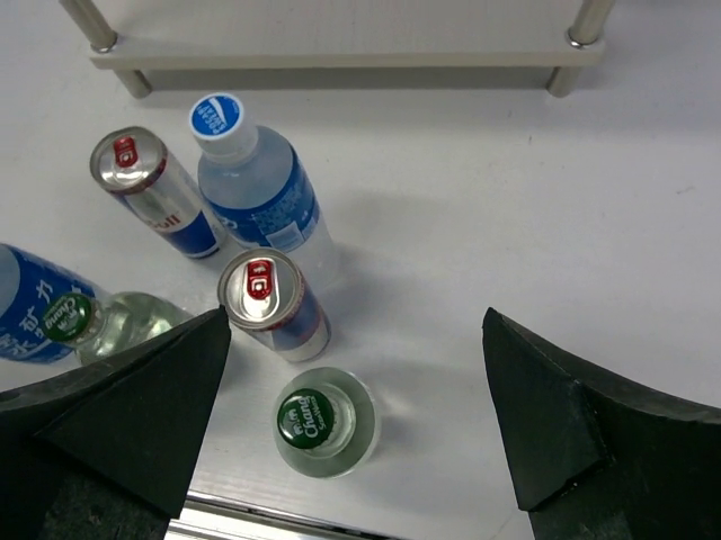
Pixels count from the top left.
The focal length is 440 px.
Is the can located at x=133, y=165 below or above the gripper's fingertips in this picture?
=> above
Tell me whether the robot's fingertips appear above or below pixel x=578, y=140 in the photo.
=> below
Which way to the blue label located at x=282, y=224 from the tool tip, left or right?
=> left
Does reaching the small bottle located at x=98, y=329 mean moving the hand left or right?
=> left
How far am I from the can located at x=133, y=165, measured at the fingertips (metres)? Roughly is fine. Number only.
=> 0.24
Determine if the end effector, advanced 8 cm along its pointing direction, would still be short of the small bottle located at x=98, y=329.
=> no
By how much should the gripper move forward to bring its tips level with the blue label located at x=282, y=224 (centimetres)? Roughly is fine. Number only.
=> 11
